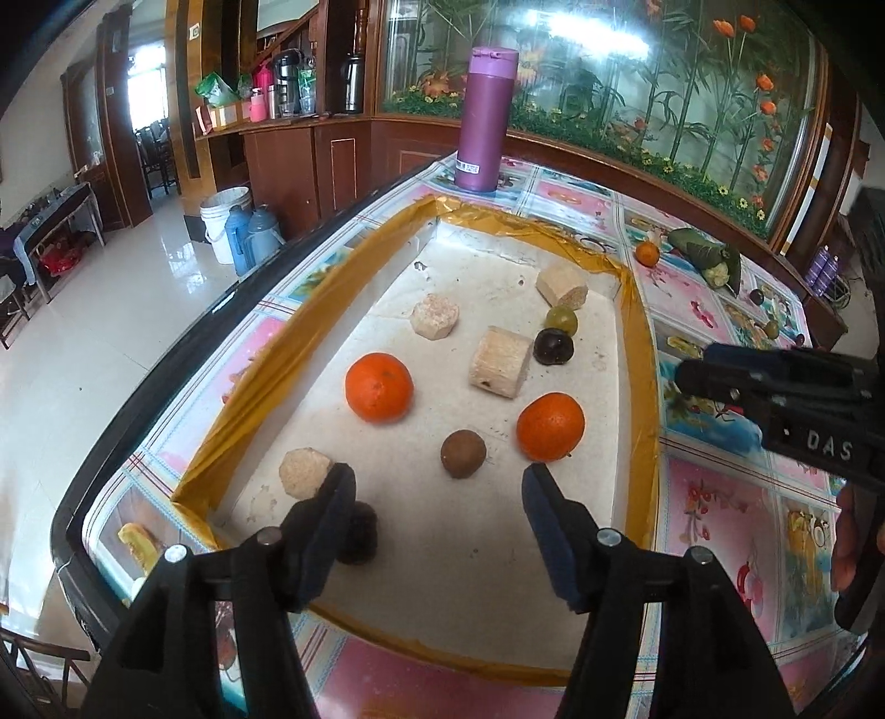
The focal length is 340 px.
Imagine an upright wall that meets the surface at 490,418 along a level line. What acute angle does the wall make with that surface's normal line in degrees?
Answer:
0
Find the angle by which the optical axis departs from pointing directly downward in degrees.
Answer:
43
